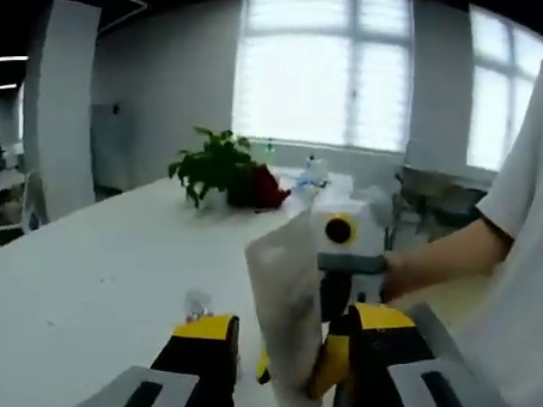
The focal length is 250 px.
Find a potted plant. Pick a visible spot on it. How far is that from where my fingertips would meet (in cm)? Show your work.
Where the fingertips would meet: at (275, 289), depth: about 12.4 cm
Potted plant: at (225, 168), depth: about 101.2 cm
Forward = object depth - fingertip depth = 101.2 - 12.4 = 88.8 cm
Right of the fingertips: about -22.2 cm
Down from the fingertips: about -14.5 cm
Total distance = sqrt(forward^2 + right^2 + down^2) = sqrt(88.8^2 + (-22.2)^2 + (-14.5)^2) = 92.7 cm
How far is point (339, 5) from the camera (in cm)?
202.5
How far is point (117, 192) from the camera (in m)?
3.217
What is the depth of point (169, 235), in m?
0.836
